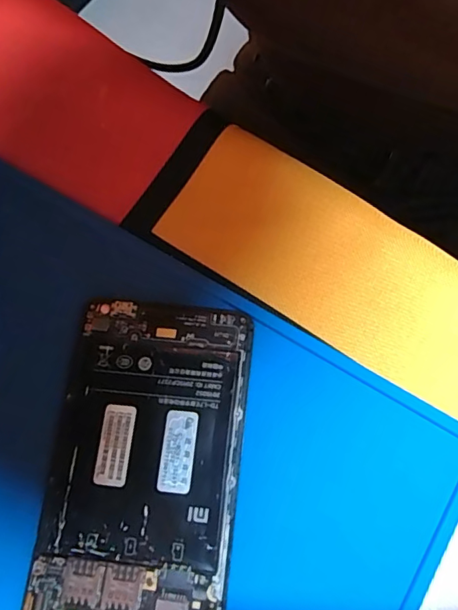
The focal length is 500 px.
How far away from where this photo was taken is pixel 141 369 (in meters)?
0.210

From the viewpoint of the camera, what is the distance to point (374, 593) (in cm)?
18.5

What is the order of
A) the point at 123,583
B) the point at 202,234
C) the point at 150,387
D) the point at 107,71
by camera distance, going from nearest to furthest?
the point at 123,583
the point at 150,387
the point at 202,234
the point at 107,71

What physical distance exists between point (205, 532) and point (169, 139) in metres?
0.175

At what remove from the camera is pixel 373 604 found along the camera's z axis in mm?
184

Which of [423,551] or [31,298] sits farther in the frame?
[31,298]

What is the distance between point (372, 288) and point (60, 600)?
170 mm

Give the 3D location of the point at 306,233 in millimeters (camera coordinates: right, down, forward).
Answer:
(36, -32, 226)

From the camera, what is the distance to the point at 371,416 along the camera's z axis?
0.204m

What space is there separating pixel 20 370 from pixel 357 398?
0.141 metres

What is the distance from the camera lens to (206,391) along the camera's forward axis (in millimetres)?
204

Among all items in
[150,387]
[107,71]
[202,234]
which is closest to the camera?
[150,387]

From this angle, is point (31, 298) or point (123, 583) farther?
point (31, 298)

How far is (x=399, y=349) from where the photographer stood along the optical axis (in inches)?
8.18

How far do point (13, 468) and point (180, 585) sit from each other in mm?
80

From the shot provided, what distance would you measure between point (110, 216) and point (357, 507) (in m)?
0.165

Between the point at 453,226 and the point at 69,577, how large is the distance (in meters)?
0.365

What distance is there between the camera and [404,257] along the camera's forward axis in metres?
0.219

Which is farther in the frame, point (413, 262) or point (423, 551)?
point (413, 262)

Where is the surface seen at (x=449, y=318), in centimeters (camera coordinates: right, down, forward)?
(9.4, 0.6, 21.0)

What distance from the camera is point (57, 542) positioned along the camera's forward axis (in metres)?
0.194

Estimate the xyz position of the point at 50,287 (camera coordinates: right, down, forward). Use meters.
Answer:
(-0.078, -0.008, 0.223)

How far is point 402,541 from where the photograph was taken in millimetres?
189
